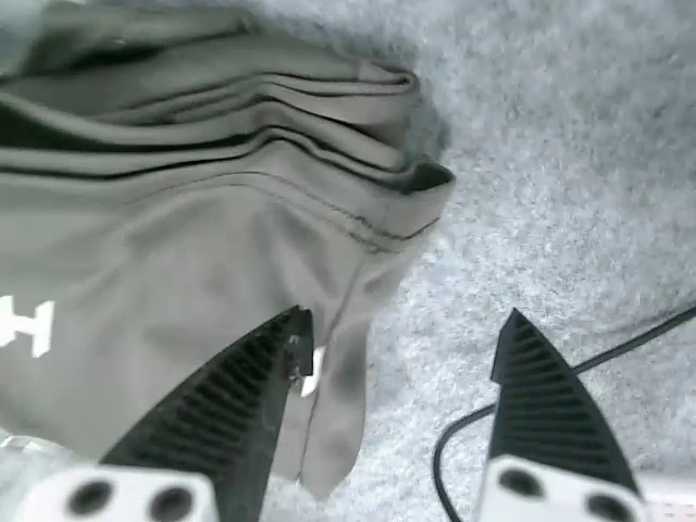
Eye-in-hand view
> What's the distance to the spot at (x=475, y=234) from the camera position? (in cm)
17.0
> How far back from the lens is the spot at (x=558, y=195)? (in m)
0.163
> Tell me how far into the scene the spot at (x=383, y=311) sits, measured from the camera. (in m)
0.188
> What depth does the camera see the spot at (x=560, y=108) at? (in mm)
148
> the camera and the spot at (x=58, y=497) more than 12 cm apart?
no
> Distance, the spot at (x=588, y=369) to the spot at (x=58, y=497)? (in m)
0.198
